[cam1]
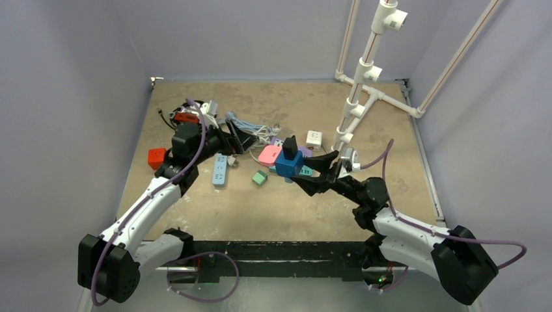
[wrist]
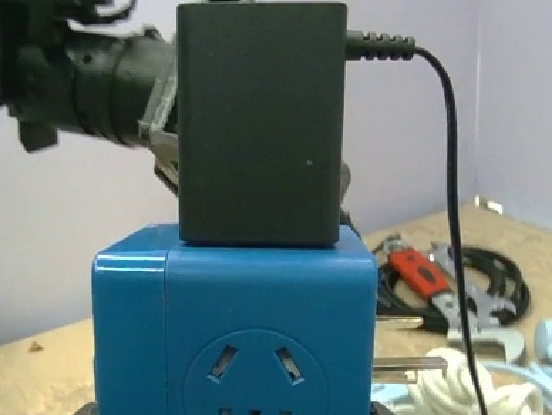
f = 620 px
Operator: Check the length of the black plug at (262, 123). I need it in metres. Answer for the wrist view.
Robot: 0.047
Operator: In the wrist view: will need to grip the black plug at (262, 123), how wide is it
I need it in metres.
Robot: 0.033
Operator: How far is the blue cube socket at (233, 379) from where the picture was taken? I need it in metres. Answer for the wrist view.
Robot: 0.122
